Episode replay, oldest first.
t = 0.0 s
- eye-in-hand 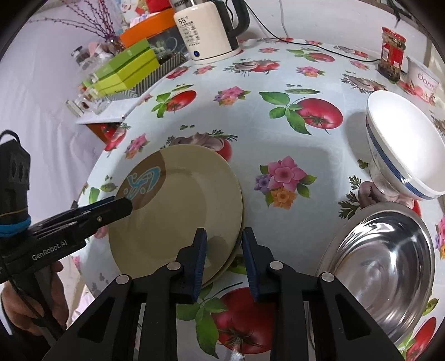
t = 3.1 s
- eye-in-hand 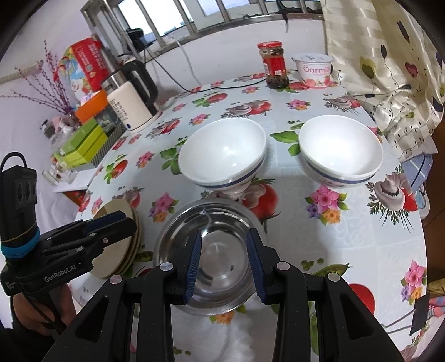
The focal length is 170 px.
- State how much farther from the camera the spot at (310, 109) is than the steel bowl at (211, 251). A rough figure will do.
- 4 in
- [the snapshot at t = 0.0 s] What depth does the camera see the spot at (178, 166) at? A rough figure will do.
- 6 in
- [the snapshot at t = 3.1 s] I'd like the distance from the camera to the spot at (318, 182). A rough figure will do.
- 8 in
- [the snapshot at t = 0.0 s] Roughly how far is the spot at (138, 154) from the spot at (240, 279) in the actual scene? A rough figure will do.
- 9 in
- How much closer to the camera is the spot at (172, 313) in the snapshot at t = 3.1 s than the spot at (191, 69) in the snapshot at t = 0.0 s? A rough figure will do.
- 8 in
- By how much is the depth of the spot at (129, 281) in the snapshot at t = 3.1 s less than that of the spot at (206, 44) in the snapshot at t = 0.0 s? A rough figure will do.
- 10 in
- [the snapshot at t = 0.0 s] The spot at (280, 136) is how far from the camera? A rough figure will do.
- 7 in
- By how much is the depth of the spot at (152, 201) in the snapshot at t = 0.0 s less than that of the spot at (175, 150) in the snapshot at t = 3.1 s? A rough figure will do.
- 8 in
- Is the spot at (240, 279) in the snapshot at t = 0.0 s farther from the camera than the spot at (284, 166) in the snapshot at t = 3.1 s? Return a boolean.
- false
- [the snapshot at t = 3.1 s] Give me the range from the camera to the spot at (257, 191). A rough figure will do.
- 9 in
